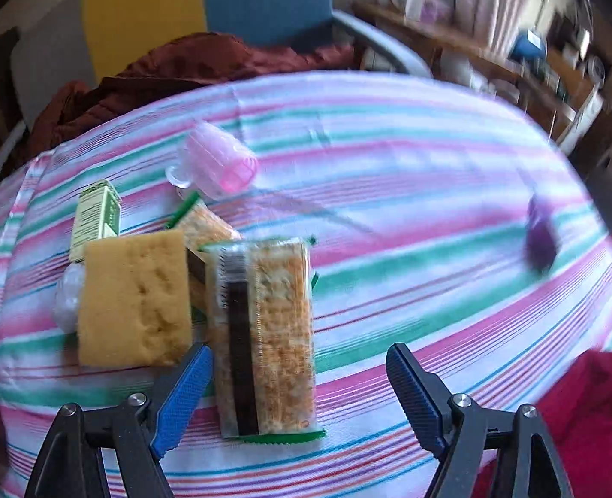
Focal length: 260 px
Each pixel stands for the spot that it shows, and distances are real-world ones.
The direct distance between pixel (107, 170) and pixel (212, 371) works out to 9.4 inches.
From the viewpoint of this photo, pixel (140, 369) is 5.0 inches away.
The range offset of pixel (107, 170) beyond pixel (212, 216) is 1.9 inches.
The straight-line distance between pixel (333, 67) and pixel (212, 216) is 15.8 inches.
